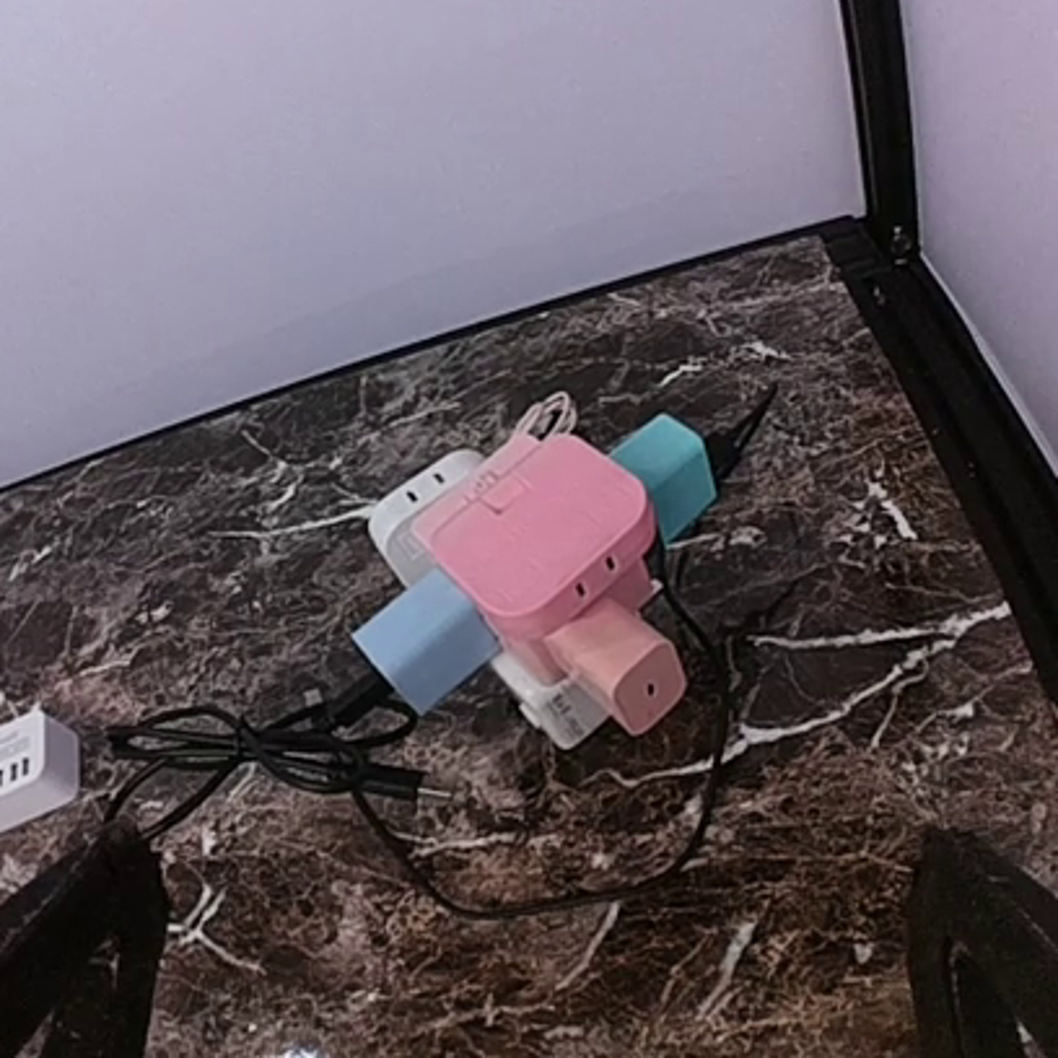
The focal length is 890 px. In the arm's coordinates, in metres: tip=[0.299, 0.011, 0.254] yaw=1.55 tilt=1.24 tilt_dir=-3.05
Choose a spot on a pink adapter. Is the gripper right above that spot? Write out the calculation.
Pink adapter: pixel (545, 535)
Going straight down, the gripper lands at: (749, 1046)
Error right in the image ≈ -0.034 m
Error up in the image ≈ 0.148 m
Image right, in the arm's axes = (cos(yaw), sin(yaw)) = (cos(1.55), sin(1.55)) = (0.021, 1.000)
Image up, in the arm's axes = (-sin(yaw), cos(yaw)) = (-1.000, 0.021)
Move = error right × image right + error up × image up = -0.034 × (0.021, 1.000) + 0.148 × (-1.000, 0.021) = (-0.149, -0.031) m
Goal = tip + move = (0.299, 0.011) + (-0.149, -0.031) = (0.150, -0.020) m
Length of the move = √((-0.149)² + (-0.031)²) = 0.152 m
Lined up (within 0.02 m)? 0.152 ≥ 0.02, so no
